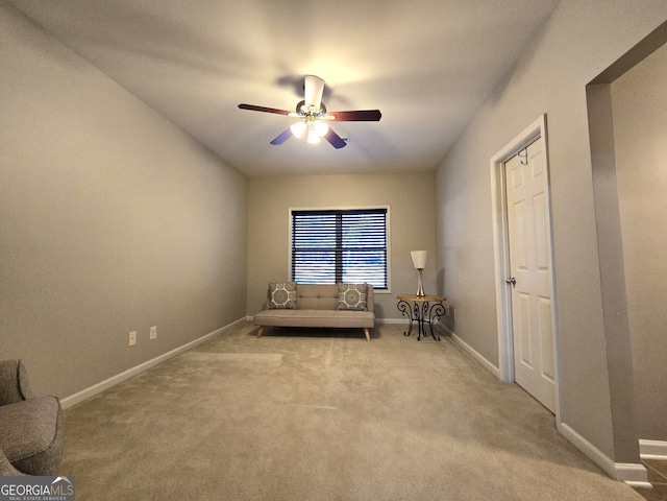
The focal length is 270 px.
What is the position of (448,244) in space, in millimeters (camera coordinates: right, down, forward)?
(1703, -85, 3975)

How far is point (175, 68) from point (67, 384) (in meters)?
2.52

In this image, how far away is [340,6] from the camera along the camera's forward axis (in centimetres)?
167

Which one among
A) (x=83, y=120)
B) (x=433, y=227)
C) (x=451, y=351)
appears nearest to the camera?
(x=83, y=120)

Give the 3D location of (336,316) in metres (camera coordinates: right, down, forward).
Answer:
(0.04, 0.92, 3.73)

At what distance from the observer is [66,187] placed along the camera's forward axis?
1927 mm

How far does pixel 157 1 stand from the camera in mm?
1621

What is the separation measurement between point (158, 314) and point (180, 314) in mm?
349

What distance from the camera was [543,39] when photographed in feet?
5.78

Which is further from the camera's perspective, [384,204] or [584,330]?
[384,204]

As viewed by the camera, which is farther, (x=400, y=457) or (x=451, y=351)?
(x=451, y=351)

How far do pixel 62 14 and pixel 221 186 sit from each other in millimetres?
2397

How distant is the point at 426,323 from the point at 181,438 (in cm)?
386

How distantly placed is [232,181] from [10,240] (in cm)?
298

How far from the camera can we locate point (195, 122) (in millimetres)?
3033

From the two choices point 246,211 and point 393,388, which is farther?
point 246,211

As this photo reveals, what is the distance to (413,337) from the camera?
3789 mm

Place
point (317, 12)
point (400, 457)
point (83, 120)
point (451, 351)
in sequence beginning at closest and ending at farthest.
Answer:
point (400, 457), point (317, 12), point (83, 120), point (451, 351)

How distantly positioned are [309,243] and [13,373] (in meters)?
3.92

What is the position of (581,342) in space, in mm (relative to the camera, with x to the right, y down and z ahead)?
(1348, 502, 1464)

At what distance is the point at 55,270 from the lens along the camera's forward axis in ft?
6.09

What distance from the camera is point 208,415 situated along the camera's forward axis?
181cm

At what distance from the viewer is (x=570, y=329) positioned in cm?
154
